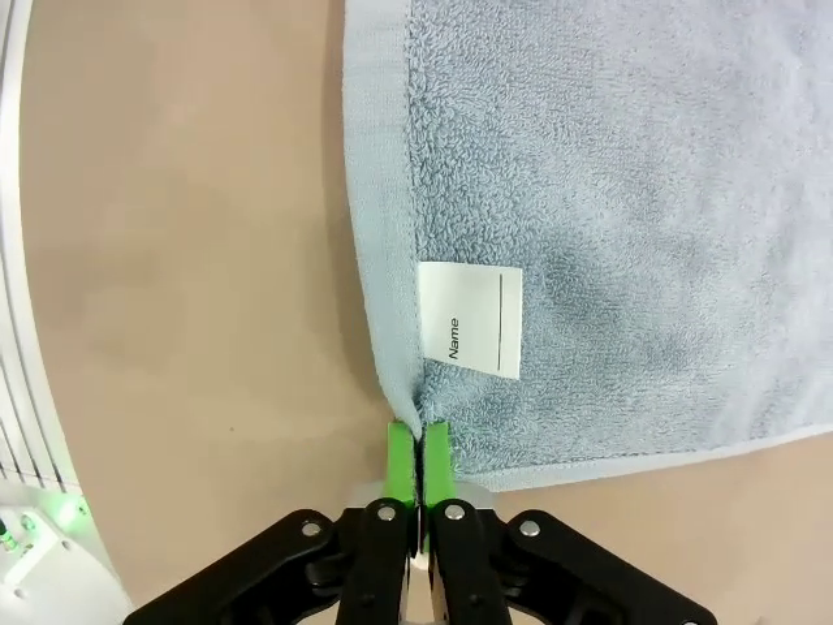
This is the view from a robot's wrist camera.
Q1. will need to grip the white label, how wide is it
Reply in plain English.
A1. Probably around 31 mm.

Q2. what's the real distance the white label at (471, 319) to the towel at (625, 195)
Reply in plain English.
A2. It comes to 64 mm.

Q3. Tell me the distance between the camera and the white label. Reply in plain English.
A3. It's about 142 mm away.

